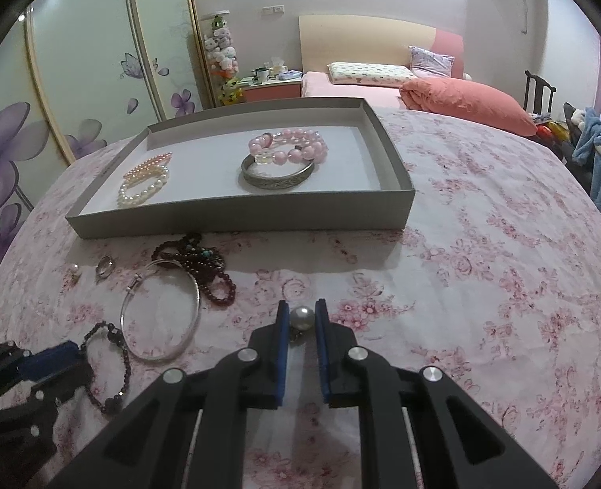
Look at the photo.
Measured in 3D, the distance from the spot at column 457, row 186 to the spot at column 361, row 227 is 12.2 centimetres.
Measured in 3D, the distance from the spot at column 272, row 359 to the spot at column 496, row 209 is 22.7 centimetres.
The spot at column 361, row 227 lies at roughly 16.3 centimetres from the camera.
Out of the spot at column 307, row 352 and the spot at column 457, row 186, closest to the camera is the spot at column 307, row 352.
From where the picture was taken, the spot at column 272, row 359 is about 7.6 centimetres away.
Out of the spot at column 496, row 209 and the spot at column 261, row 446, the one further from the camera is the spot at column 496, row 209.
